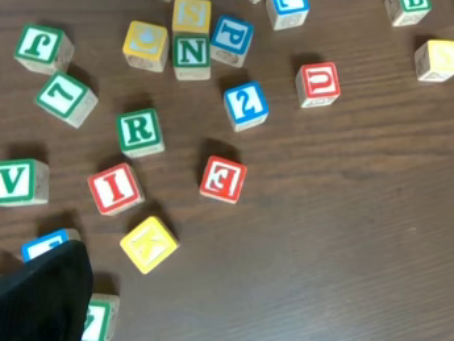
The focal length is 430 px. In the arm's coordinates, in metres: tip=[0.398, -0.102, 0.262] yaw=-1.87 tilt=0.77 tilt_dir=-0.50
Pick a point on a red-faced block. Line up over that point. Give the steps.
Red-faced block: at (224, 178)
Going straight down, the gripper lands at: (228, 249)
Gap right in the image ≈ -0.007 m
Gap up in the image ≈ 0.053 m
Image right, in the arm's axes = (cos(yaw), sin(yaw)) = (cos(-1.87), sin(-1.87)) = (-0.295, -0.956)
Image up, in the arm's axes = (-sin(yaw), cos(yaw)) = (0.956, -0.295)
Move = gap right * image right + gap up * image up = -0.007 * (-0.295, -0.956) + 0.053 * (0.956, -0.295) = (0.053, -0.009) m
Target = tip + move = (0.398, -0.102) + (0.053, -0.009) = (0.451, -0.111) m
Length of the move = sqrt(0.053^2 + (-0.009)^2) = 0.054 m
Lined up before moving (within 0.02 m)? 0.054 >= 0.02, so no
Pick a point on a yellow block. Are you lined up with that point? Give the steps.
Yellow block: at (148, 245)
Going straight down, the gripper lands at: (228, 249)
Gap right in the image ≈ -0.059 m
Gap up in the image ≈ 0.003 m
Image right, in the arm's axes = (cos(yaw), sin(yaw)) = (cos(-1.87), sin(-1.87)) = (-0.295, -0.956)
Image up, in the arm's axes = (-sin(yaw), cos(yaw)) = (0.956, -0.295)
Move = gap right * image right + gap up * image up = -0.059 * (-0.295, -0.956) + 0.003 * (0.956, -0.295) = (0.020, 0.056) m
Target = tip + move = (0.398, -0.102) + (0.020, 0.056) = (0.418, -0.046) m
Length of the move = sqrt(0.020^2 + 0.056^2) = 0.059 m
Lined up (within 0.02 m)? 0.059 >= 0.02, so no
